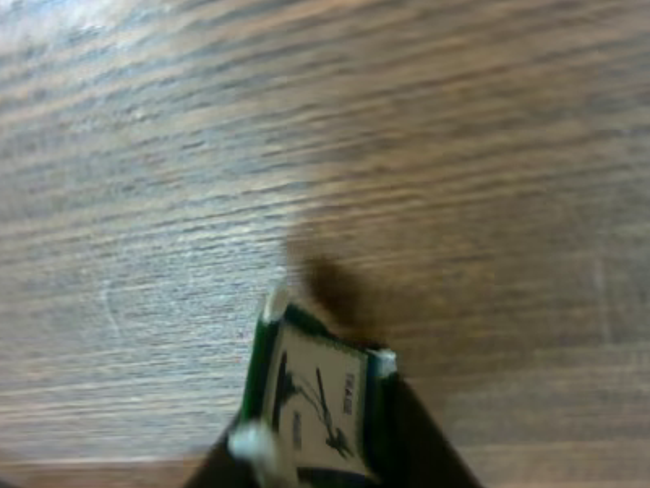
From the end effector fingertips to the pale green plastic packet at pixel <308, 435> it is 3 centimetres.
